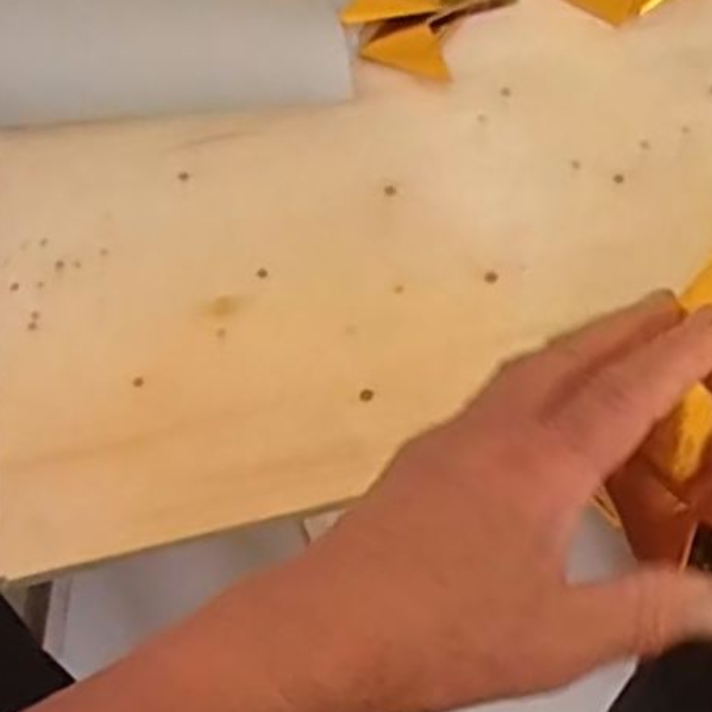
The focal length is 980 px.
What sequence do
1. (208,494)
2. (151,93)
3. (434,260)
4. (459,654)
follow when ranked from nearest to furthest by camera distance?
(459,654)
(208,494)
(434,260)
(151,93)

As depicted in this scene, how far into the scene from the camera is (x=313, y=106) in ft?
2.181

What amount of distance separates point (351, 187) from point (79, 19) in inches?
8.93

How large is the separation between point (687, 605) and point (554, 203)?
374 mm

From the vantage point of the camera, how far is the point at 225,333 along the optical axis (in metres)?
0.571

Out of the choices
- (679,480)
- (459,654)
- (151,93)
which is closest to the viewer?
(459,654)

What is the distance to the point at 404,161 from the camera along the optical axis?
2.073ft

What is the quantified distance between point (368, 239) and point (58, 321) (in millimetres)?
194

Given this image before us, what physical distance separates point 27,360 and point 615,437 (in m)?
0.404

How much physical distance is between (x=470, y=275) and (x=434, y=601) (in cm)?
34.4

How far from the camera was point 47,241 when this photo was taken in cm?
63.2

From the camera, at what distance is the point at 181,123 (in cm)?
66.6

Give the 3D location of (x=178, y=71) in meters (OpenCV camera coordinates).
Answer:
(-0.122, -0.196, 0.673)

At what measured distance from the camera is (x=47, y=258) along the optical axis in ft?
2.041

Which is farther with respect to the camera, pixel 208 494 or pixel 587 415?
pixel 208 494

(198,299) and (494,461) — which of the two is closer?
(494,461)

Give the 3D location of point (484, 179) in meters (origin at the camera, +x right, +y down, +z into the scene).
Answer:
(0.081, -0.111, 0.617)

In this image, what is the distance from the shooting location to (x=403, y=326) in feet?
1.851

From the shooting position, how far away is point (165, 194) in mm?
637

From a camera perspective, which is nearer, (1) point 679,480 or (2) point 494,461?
(2) point 494,461

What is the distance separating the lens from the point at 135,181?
644 millimetres

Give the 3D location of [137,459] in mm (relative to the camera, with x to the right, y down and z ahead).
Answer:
(-119, 56, 531)

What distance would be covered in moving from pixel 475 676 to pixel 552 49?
52.4 centimetres
